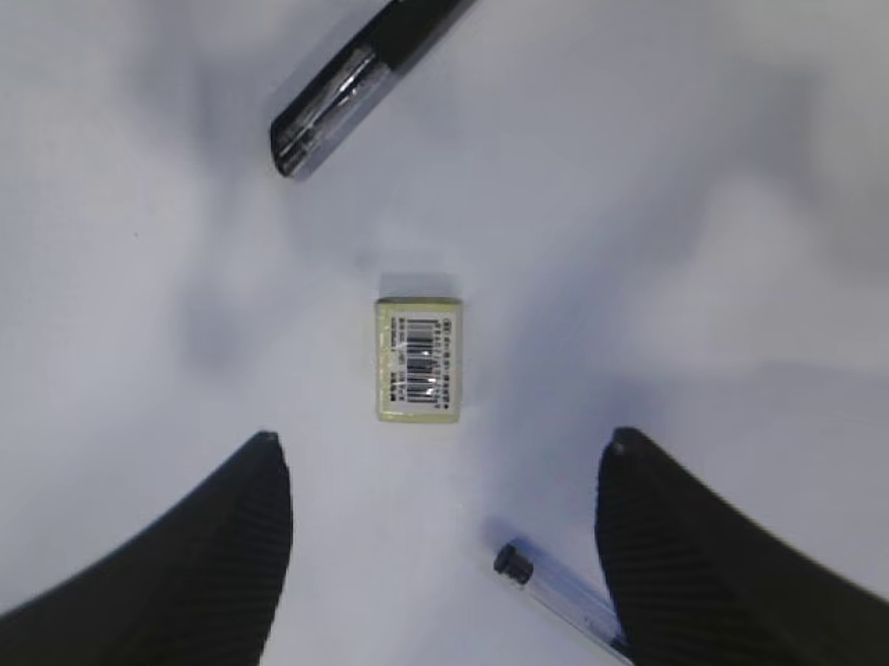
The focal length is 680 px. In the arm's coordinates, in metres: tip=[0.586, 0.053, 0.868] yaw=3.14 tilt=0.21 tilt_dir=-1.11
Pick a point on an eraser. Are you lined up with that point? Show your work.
Eraser: pixel (418, 358)
Going straight down, the gripper lands at: (457, 355)
Error right in the picture ≈ -0.010 m
Error up in the picture ≈ -0.001 m
Picture right, in the arm's axes = (cos(yaw), sin(yaw)) = (cos(3.14), sin(3.14)) = (-1.000, 0.002)
Picture up, in the arm's axes = (-sin(yaw), cos(yaw)) = (-0.002, -1.000)
Move = error right * picture right + error up * picture up = -0.010 * (-1.000, 0.002) + (-0.001) * (-0.002, -1.000) = (0.010, 0.001) m
New position = tip + move = (0.586, 0.053) + (0.010, 0.001) = (0.596, 0.054) m
Length of the move = sqrt(0.010^2 + 0.001^2) = 0.010 m
Lined up (within 0.02 m)? 0.010 < 0.02, so yes
